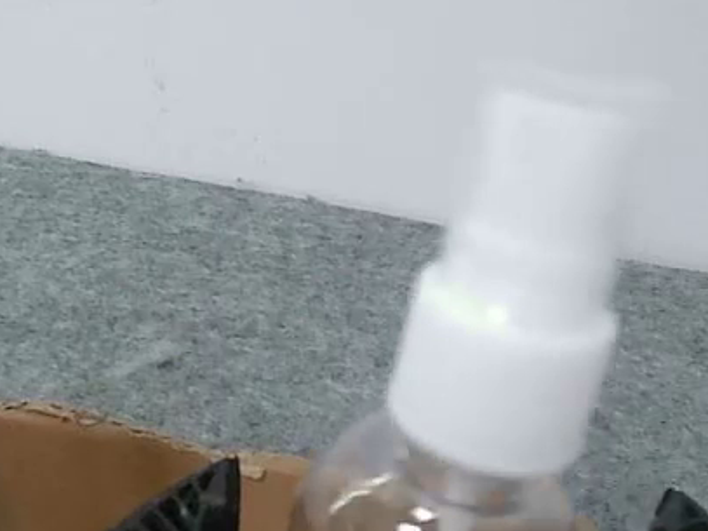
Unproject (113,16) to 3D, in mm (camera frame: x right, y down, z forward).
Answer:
(-131, -136, 437)

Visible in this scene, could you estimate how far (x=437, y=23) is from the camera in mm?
416

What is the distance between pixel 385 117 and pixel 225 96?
92mm

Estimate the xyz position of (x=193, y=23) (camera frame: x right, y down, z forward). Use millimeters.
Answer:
(-87, -130, 433)

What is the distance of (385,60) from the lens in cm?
42.9

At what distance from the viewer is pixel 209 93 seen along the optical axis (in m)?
0.453

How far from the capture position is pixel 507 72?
1.393 ft

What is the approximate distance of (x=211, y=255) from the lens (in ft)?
1.454

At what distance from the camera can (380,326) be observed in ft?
1.368

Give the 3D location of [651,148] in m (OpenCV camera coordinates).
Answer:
(0.159, -0.062, 0.434)

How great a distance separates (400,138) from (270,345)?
142 mm

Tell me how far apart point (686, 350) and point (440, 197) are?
157mm

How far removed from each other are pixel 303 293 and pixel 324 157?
8.6 cm

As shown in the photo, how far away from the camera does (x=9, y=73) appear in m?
0.463

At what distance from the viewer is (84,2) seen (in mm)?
435

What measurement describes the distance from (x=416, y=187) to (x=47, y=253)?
21.2cm

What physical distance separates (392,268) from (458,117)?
9.1 cm

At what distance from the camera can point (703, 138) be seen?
42.7 cm
